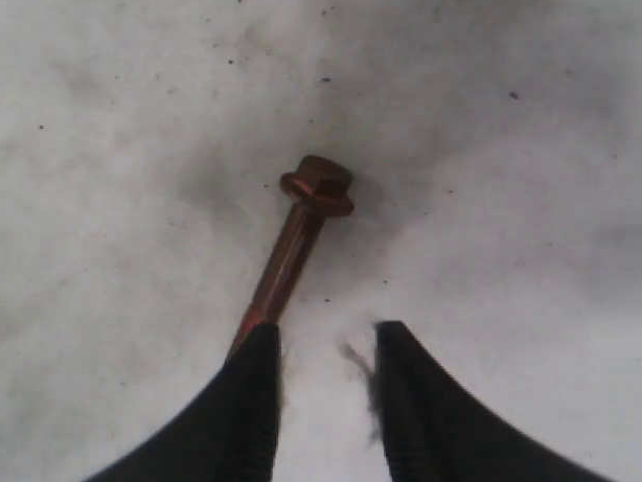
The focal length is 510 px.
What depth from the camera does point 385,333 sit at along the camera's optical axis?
0.111m

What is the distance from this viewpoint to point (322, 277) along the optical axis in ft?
0.499

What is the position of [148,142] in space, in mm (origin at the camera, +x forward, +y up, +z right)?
(148, 28, -50)

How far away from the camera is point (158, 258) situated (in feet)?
0.517

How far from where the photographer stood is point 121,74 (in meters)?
0.144

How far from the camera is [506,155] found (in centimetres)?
13.6

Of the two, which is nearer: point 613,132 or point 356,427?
point 613,132

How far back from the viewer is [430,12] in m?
0.129

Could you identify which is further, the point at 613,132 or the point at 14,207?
the point at 14,207

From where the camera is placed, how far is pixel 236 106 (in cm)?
14.2

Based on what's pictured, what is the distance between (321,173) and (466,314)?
2.34 inches

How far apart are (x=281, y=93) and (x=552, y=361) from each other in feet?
0.355

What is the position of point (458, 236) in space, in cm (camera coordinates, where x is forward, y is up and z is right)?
(14.4, 0.1, 3.9)

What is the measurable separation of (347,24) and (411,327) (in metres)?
0.087

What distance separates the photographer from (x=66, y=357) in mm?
172

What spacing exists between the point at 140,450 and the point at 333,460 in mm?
109

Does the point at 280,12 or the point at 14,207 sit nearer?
the point at 280,12

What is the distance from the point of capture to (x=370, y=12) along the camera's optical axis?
0.131 metres

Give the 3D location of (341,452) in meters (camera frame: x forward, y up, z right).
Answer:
(0.168, -0.067, 0.007)

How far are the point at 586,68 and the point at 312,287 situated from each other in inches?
3.68

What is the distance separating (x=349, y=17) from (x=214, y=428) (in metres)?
0.104
